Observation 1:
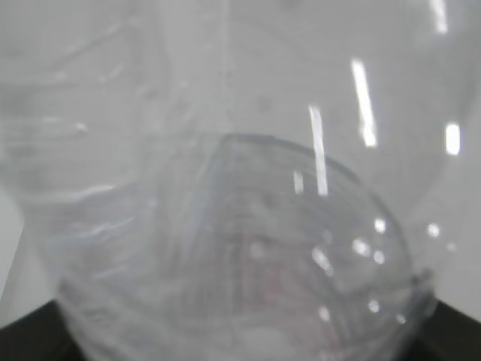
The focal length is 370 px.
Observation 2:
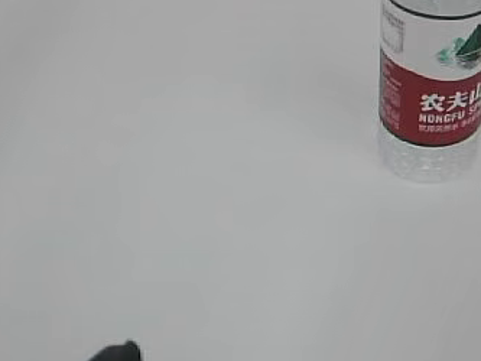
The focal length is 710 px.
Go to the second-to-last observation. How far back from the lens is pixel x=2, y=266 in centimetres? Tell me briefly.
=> Approximately 37.2 cm.
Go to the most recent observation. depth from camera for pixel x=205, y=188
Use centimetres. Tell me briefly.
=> Its depth is about 45.9 cm.
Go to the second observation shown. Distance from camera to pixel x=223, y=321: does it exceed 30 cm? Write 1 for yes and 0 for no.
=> 1
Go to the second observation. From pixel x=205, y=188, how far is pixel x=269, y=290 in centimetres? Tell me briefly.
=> Close to 9.0 cm.
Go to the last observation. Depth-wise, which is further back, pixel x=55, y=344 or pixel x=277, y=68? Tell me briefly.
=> Pixel x=277, y=68 is the farther one.
